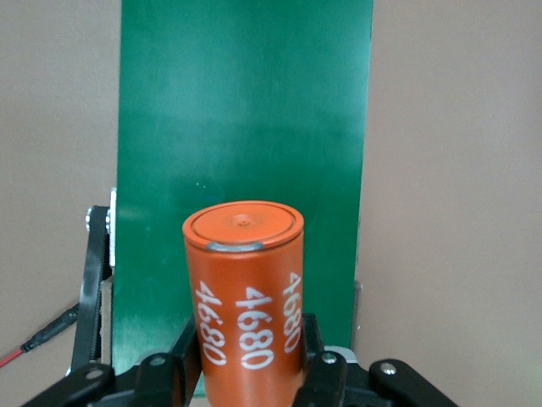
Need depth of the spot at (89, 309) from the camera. roughly 8.1 inches
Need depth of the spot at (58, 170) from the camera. roughly 9.8 inches
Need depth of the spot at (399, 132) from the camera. roughly 11.3 inches
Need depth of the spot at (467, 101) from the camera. roughly 11.6 inches
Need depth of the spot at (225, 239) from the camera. roughly 4.5 inches
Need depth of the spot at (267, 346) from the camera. roughly 4.8 inches
